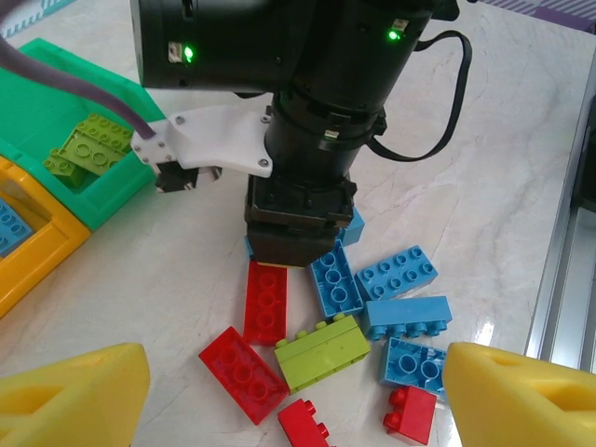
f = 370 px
Q: Drag the lime brick seen at column 71, row 174 horizontally toward the nearest side edge of the frame. Which of its sides is at the front, right or left?
A: left
Q: Would the blue brick seen at column 406, row 270 get closer to the centre if the camera's view shifted left?
A: no
Q: Which way would a fan aimed from the lime brick seen at column 71, row 174 at the red lego seen at column 253, row 386 push the air, right or left as seen by the camera?
A: right
Q: If the photo is flipped horizontally, on which side of the blue brick seen at column 406, row 270 would the red lego seen at column 253, row 386 appear: left or right?
A: right
